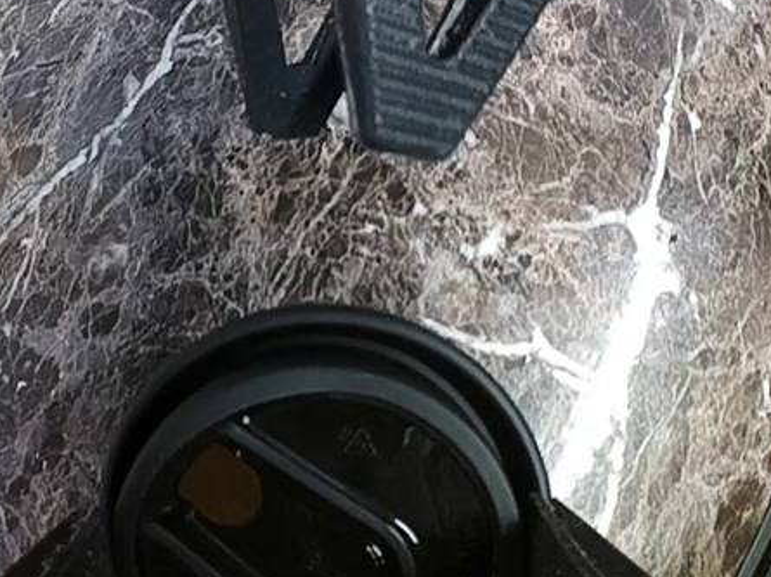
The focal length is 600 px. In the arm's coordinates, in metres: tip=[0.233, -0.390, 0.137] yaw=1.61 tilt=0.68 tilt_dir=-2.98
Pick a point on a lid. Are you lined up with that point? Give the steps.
Lid: at (319, 501)
Going straight down, the gripper lands at: (318, 541)
Error right in the image ≈ 0.000 m
Error up in the image ≈ 0.009 m
Image right, in the arm's axes = (cos(yaw), sin(yaw)) = (cos(1.61), sin(1.61)) = (-0.039, 0.999)
Image up, in the arm's axes = (-sin(yaw), cos(yaw)) = (-0.999, -0.039)
Move = error right * image right + error up * image up = 0.000 * (-0.039, 0.999) + 0.009 * (-0.999, -0.039) = (-0.009, 0.000) m
Target = tip + move = (0.233, -0.390) + (-0.009, 0.000) = (0.224, -0.390) m
Length of the move = sqrt((-0.009)^2 + 0.000^2) = 0.009 m
Lined up (within 0.02 m)? 0.009 < 0.02, so yes
